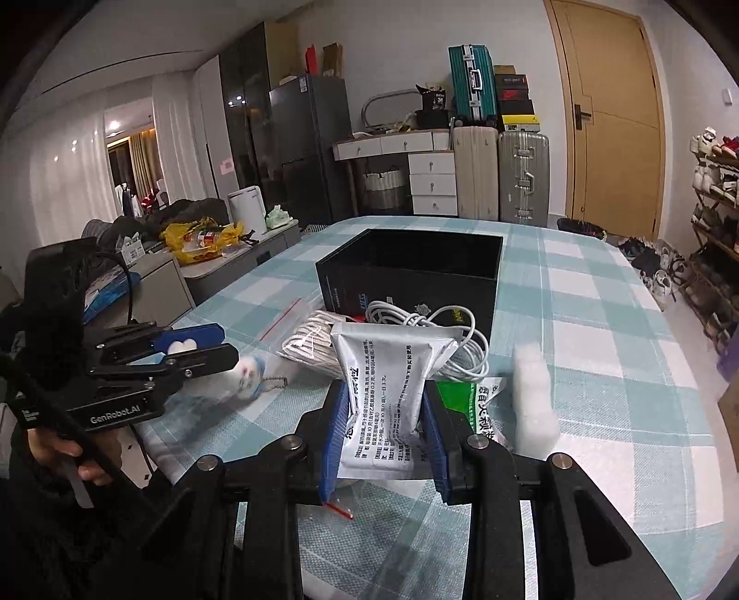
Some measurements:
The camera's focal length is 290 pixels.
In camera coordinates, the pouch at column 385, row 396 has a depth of 0.12 m.
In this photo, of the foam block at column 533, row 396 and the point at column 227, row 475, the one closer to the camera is the point at column 227, row 475.
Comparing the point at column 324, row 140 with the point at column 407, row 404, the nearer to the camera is the point at column 407, row 404.
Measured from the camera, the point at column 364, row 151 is 1.90 m away.
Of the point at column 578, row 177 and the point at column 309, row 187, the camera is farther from the point at column 309, row 187.
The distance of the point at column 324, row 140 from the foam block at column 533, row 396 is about 2.46 m.
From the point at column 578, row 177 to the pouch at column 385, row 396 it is 2.46 m.
